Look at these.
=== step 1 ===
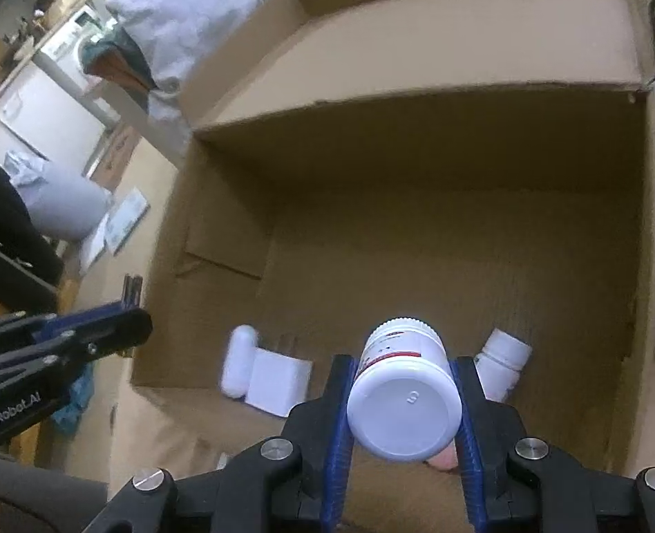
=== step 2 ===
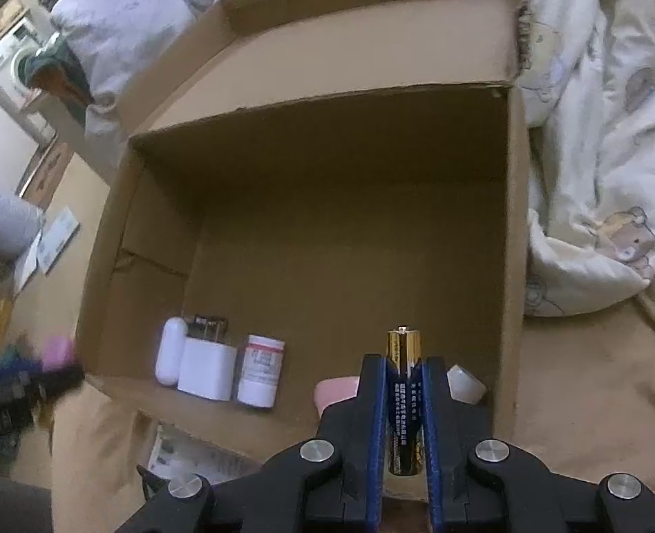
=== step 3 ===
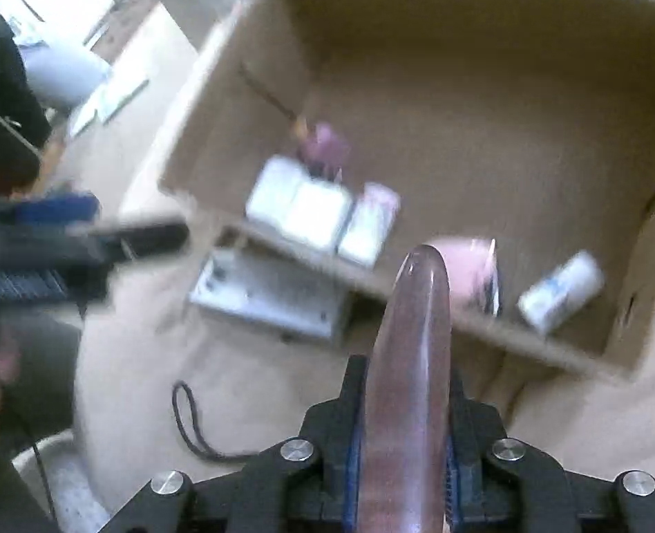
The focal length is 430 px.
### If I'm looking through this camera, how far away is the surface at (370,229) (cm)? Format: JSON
{"answer_cm": 27.0}

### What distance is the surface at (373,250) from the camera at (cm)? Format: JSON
{"answer_cm": 26.9}

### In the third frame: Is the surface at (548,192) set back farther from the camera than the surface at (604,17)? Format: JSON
{"answer": true}

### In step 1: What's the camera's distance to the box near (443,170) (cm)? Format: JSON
{"answer_cm": 24.7}

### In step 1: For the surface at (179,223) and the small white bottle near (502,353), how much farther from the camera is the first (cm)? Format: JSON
{"answer_cm": 8.5}

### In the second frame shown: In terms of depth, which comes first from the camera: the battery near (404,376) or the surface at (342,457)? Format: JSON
{"answer": "surface at (342,457)"}

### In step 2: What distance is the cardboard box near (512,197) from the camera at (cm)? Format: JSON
{"answer_cm": 15.6}

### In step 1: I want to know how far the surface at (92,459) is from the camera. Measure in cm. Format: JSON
{"answer_cm": 113.8}

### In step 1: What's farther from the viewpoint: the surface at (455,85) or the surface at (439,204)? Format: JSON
{"answer": "surface at (439,204)"}

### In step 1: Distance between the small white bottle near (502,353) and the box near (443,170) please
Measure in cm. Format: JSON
{"answer_cm": 11.5}

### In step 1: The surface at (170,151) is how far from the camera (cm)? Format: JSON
{"answer_cm": 59.1}

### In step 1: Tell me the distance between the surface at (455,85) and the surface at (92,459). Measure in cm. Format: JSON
{"answer_cm": 146.9}

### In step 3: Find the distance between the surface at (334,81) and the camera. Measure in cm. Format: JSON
{"answer_cm": 33.7}

